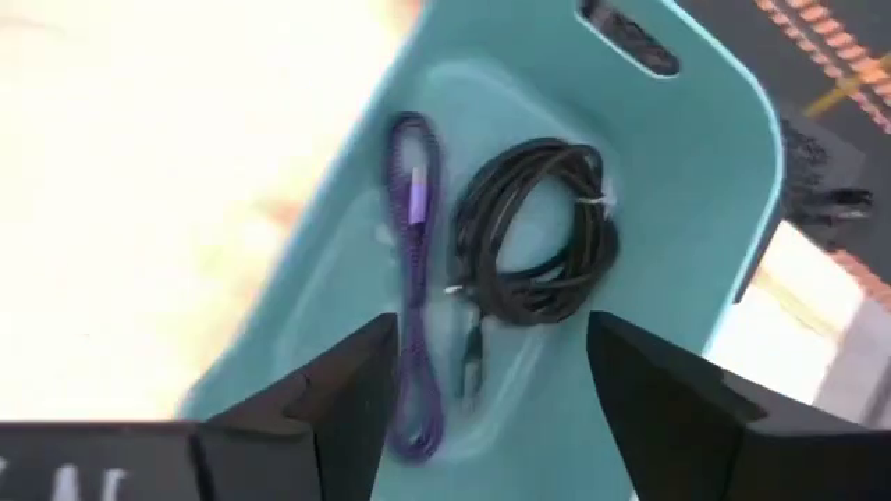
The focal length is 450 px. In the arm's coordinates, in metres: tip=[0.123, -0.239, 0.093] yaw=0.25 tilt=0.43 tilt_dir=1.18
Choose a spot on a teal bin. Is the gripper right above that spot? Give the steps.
Teal bin: pixel (508, 70)
Where the gripper would land: (417, 290)
Offset right in the image ≈ 0.040 m
Offset up in the image ≈ 0.098 m
Image right, in the arm's axes = (cos(yaw), sin(yaw)) = (cos(0.25), sin(0.25)) = (0.969, 0.247)
Image up, in the arm's axes = (-sin(yaw), cos(yaw)) = (-0.247, 0.969)
Move = offset right * image right + offset up * image up = 0.040 * (0.969, 0.247) + 0.098 * (-0.247, 0.969) = (0.015, 0.105) m
New position = tip + move = (0.123, -0.239) + (0.015, 0.105) = (0.138, -0.134) m
Length of the move = sqrt(0.015^2 + 0.105^2) = 0.106 m
Lined up (within 0.02 m)? 0.106 >= 0.02, so no
